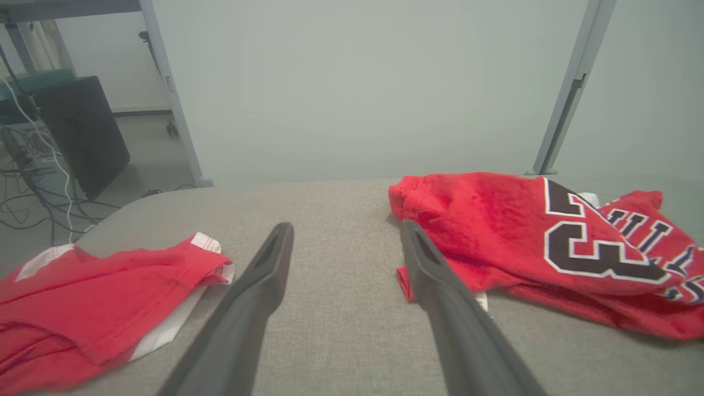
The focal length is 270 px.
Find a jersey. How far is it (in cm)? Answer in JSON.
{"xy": [605, 263], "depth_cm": 19.6}
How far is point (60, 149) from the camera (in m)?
1.03
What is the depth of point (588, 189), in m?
0.41
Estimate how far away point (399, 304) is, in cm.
23.1
